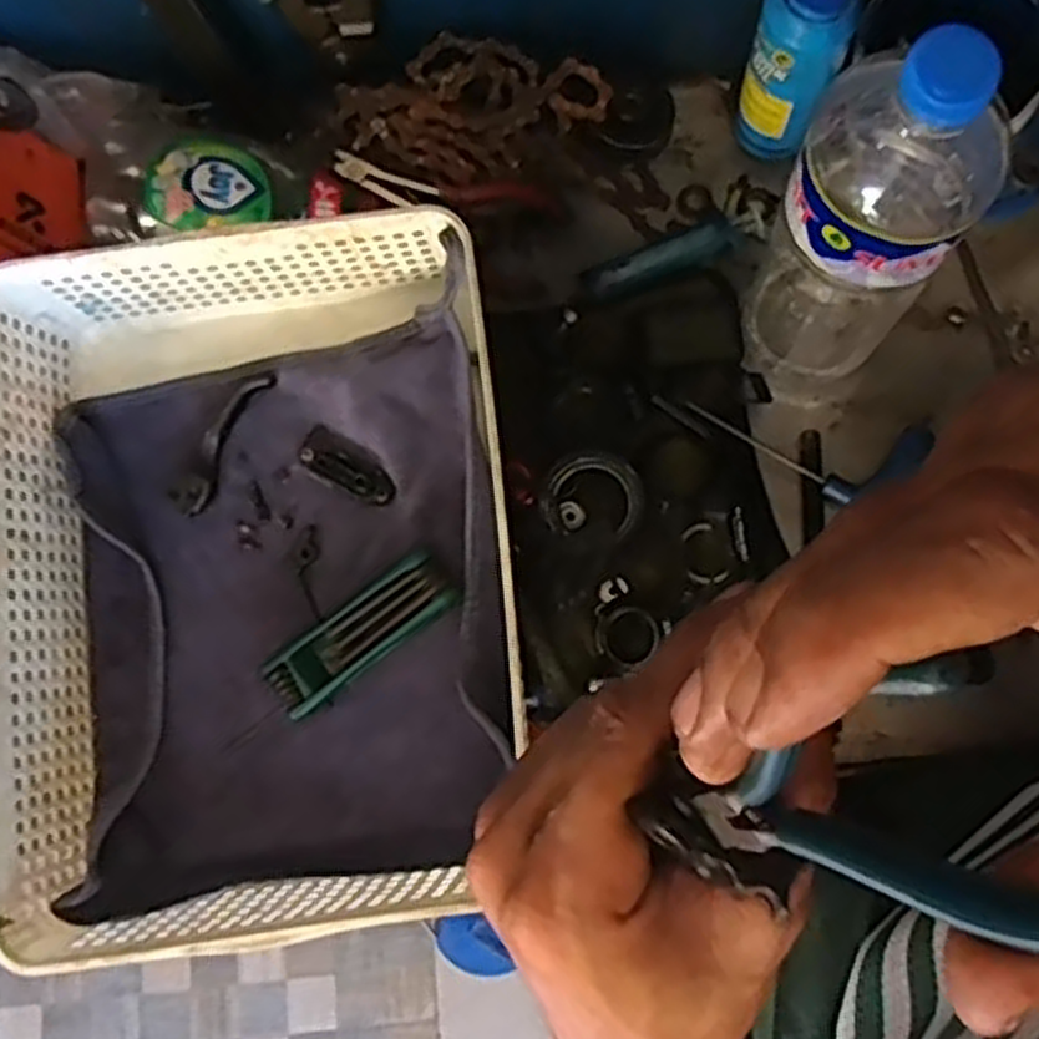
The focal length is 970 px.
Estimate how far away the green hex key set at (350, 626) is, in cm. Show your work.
Edge pixels: (277, 696), (445, 570)
True size ≈ 11.0 cm
Size in pixels = sqrt((445 - 277)^2 + (696 - 570)^2) = 210 px
Depth = focal length * true size / size in pixels = 970 * 11.0 / 210 = 50.8 cm
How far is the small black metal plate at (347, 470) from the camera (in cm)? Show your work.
Edge pixels: (302, 442), (396, 491)
True size ≈ 5.8 cm
Size in pixels = sqrt((396 - 302)^2 + (491 - 442)^2) = 106 px
Depth = focal length * true size / size in pixels = 970 * 5.8 / 106 = 53.1 cm
